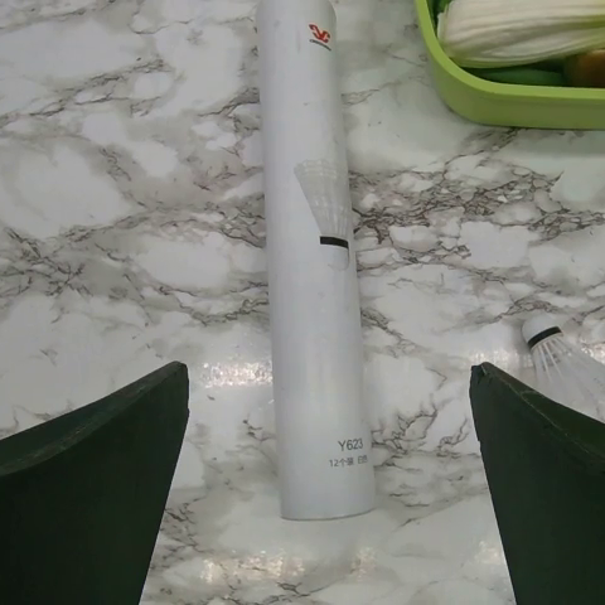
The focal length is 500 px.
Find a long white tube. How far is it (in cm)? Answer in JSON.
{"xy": [320, 419], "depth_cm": 31.9}
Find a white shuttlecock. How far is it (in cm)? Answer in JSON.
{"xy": [570, 377], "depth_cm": 38.4}
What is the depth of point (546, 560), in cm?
9.3
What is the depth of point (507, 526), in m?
0.115
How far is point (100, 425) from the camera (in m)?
0.095
